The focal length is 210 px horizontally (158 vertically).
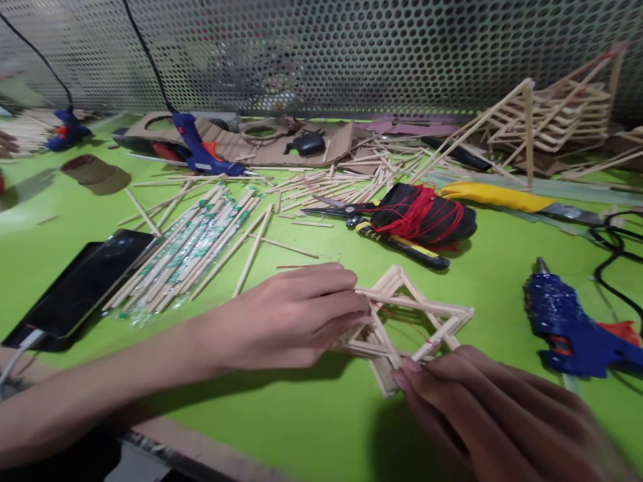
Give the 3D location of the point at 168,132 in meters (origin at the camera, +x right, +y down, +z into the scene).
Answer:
(-0.247, -0.231, 0.327)

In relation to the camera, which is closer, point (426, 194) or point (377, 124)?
point (426, 194)

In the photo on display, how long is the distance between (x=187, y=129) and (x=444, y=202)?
36.8 cm

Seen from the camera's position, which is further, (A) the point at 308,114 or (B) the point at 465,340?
(A) the point at 308,114

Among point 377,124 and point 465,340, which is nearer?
point 465,340

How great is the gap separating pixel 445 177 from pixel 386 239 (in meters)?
0.168

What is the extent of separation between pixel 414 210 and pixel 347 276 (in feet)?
0.360

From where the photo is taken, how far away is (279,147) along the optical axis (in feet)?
1.228

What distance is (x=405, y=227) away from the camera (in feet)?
0.676

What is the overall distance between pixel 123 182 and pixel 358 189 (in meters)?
0.419

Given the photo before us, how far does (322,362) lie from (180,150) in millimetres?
449

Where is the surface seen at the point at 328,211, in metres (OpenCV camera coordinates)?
(0.010, -0.052, 0.281)

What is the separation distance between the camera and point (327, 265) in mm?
164

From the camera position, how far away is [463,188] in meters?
0.267

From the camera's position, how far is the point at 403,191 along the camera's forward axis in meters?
0.202

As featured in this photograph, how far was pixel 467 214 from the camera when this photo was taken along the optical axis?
0.208 metres

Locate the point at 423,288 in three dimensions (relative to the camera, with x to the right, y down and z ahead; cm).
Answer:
(10.8, 6.7, 22.6)

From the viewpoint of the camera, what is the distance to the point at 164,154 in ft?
1.148

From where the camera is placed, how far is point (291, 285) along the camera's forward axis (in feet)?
0.411

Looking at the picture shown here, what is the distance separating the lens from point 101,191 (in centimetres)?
35.2

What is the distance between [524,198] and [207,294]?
1.307 feet
